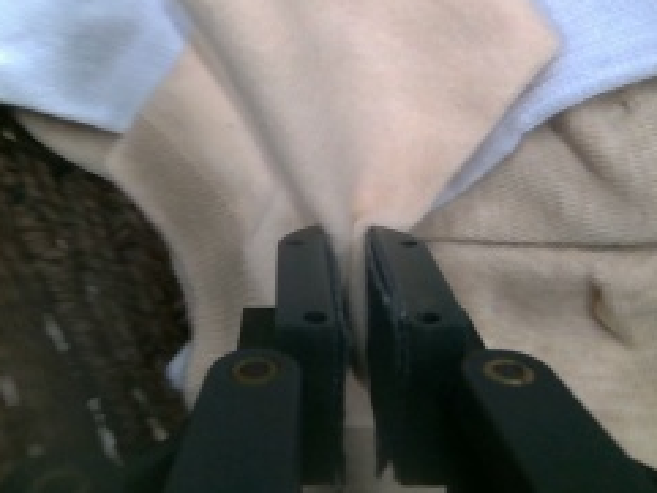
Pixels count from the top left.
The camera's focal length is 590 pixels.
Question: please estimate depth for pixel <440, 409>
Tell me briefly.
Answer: About 7.7 cm.

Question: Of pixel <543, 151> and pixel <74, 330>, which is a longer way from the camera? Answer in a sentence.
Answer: It's pixel <74, 330>.

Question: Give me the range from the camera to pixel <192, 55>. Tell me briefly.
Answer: Somewhere near 11.9 cm.

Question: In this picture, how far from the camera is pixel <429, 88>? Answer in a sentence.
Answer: Its depth is about 9.1 cm.

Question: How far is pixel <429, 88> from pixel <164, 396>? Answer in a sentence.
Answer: My estimate is 9.8 cm.

